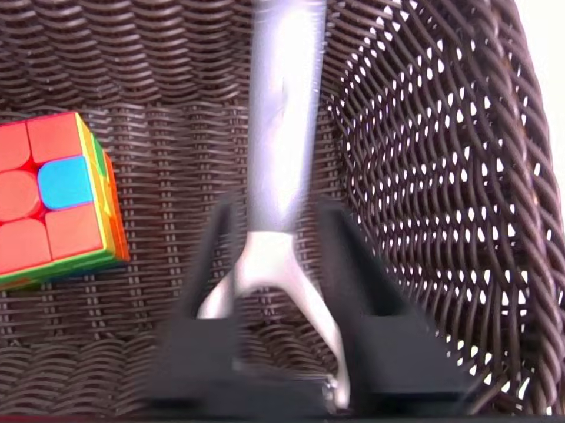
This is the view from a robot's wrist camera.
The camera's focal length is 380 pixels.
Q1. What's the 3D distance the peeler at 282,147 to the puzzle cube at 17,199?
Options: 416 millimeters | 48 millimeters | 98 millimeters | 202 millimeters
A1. 98 millimeters

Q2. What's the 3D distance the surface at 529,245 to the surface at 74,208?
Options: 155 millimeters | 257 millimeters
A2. 155 millimeters

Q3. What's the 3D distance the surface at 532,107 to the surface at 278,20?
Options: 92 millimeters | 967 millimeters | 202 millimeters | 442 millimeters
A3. 92 millimeters

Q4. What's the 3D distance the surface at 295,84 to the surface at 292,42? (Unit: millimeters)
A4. 11 millimeters.

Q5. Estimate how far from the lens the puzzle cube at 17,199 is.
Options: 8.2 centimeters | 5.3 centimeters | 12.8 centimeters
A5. 12.8 centimeters

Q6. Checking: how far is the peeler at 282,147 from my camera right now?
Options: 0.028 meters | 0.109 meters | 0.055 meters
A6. 0.109 meters

